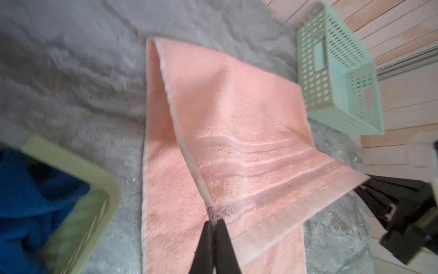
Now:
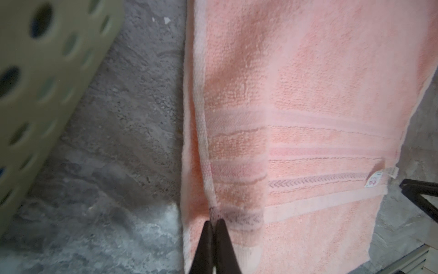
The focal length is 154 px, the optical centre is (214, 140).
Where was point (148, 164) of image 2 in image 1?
[120, 257]
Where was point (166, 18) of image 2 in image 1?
[134, 179]
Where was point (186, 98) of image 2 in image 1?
[144, 214]
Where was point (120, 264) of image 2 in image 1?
out of view
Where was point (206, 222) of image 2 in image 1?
on the gripper
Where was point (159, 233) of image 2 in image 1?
out of view
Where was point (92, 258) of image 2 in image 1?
out of view
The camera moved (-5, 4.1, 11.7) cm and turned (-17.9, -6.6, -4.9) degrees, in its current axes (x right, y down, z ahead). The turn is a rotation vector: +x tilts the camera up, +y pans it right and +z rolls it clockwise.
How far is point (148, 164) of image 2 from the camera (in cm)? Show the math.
Match in image 1: (120, 257)
Lens distortion: small, but non-square pixels can throw off triangulation
Estimated depth ≈ 10.1 cm
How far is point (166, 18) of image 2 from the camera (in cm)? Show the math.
Match in image 1: (134, 179)
Lens distortion: small, but non-square pixels can throw off triangulation
Estimated depth ≈ 9.0 cm
